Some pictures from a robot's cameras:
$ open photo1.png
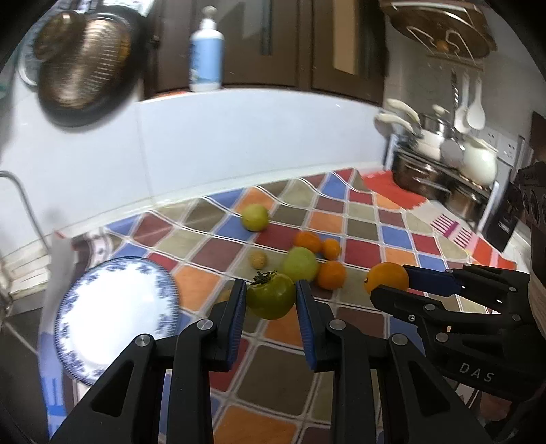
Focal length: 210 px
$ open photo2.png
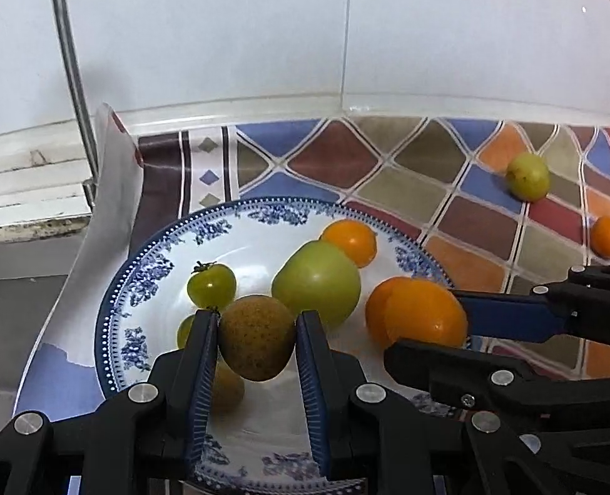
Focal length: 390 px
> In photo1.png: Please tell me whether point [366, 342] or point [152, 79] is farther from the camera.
point [152, 79]
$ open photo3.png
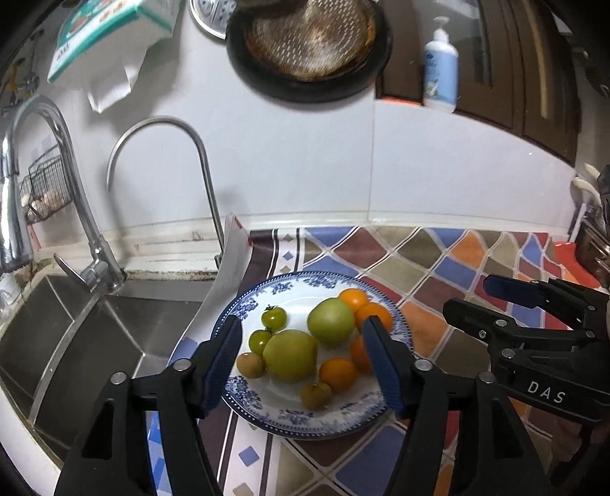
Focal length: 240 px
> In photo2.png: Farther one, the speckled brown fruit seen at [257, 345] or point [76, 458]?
speckled brown fruit seen at [257, 345]
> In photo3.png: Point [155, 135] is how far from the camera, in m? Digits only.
0.29
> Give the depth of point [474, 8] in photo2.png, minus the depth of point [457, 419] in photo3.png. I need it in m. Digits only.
0.17
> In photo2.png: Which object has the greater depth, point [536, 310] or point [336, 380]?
point [536, 310]
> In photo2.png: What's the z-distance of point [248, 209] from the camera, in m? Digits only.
0.28
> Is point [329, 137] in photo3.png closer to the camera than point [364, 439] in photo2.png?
no
